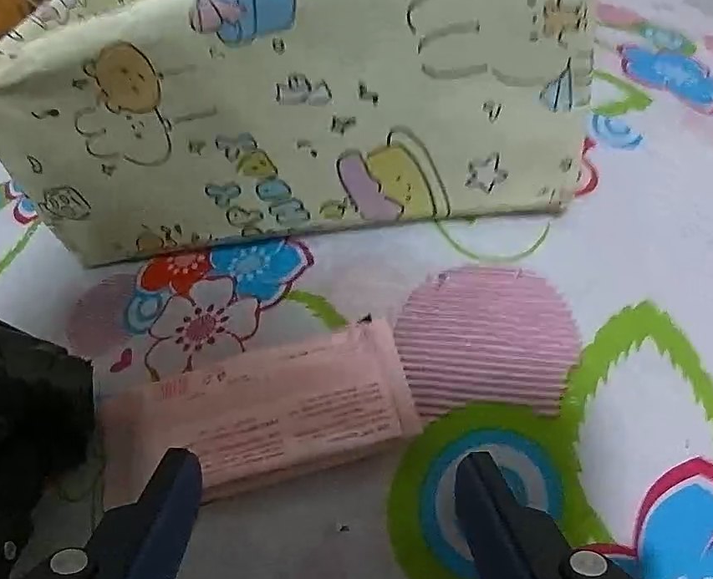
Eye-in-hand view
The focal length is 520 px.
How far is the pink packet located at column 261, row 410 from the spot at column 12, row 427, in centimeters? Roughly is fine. About 7cm.
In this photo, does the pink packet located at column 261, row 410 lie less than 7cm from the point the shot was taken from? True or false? false
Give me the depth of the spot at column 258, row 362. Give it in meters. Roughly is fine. It's 0.14m away.
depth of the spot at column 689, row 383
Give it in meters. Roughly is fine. It's 0.13m away.
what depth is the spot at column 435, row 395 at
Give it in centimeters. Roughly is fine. The spot at column 435, row 395 sits about 14cm away.
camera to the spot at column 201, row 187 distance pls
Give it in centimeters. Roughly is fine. That's 16cm.
